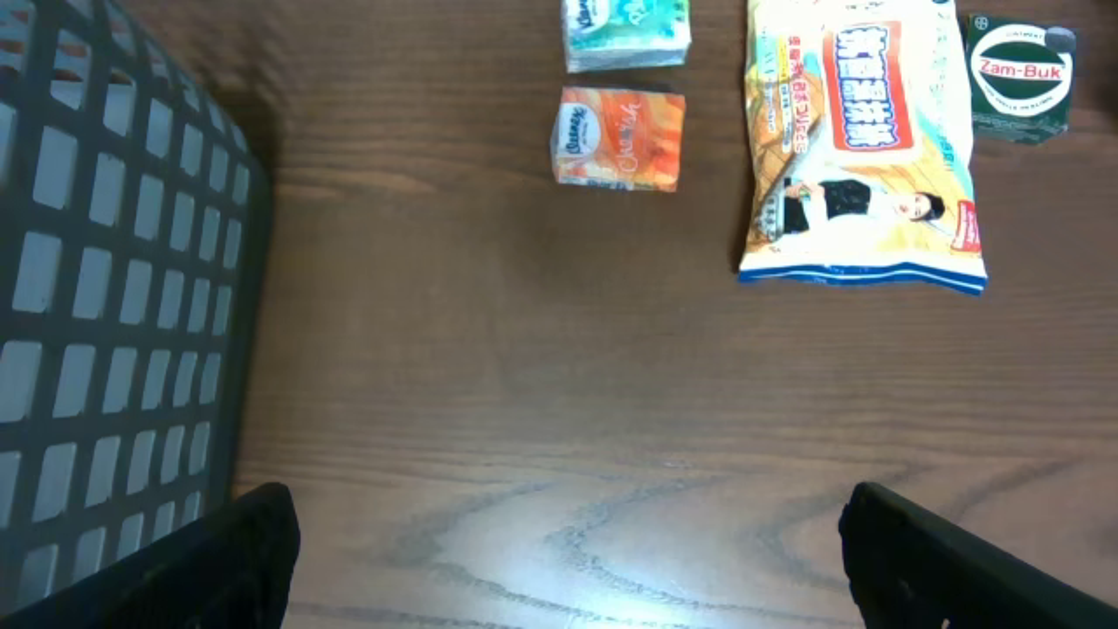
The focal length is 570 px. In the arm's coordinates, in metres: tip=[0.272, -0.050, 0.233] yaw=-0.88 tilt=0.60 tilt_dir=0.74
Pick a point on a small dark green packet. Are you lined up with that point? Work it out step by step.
Small dark green packet: pixel (1019, 53)
Going straight down, the gripper lands at: (573, 431)
Offset right in the picture ≈ 0.254 m
Offset up in the picture ≈ 0.218 m
Picture right, in the arm's axes = (cos(yaw), sin(yaw)) = (cos(-0.88), sin(-0.88)) = (0.637, -0.771)
Picture up, in the arm's axes = (-sin(yaw), cos(yaw)) = (0.771, 0.637)
Move = offset right × picture right + offset up × picture up = 0.254 × (0.637, -0.771) + 0.218 × (0.771, 0.637) = (0.330, -0.057) m
Target = tip + move = (0.272, -0.050) + (0.330, -0.057) = (0.602, -0.107) m
Distance to move = √(0.330² + (-0.057)²) = 0.335 m
Lined up (within 0.02 m)? 0.335 ≥ 0.02, so no
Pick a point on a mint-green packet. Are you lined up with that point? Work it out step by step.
Mint-green packet: pixel (626, 34)
Going straight down, the gripper lands at: (573, 431)
Offset right in the picture ≈ 0.029 m
Offset up in the picture ≈ 0.230 m
Picture right, in the arm's axes = (cos(yaw), sin(yaw)) = (cos(-0.88), sin(-0.88)) = (0.637, -0.771)
Picture up, in the arm's axes = (-sin(yaw), cos(yaw)) = (0.771, 0.637)
Move = offset right × picture right + offset up × picture up = 0.029 × (0.637, -0.771) + 0.230 × (0.771, 0.637) = (0.196, 0.124) m
Target = tip + move = (0.272, -0.050) + (0.196, 0.124) = (0.468, 0.074) m
Distance to move = √(0.196² + 0.124²) = 0.232 m
Lined up (within 0.02 m)? 0.232 ≥ 0.02, so no
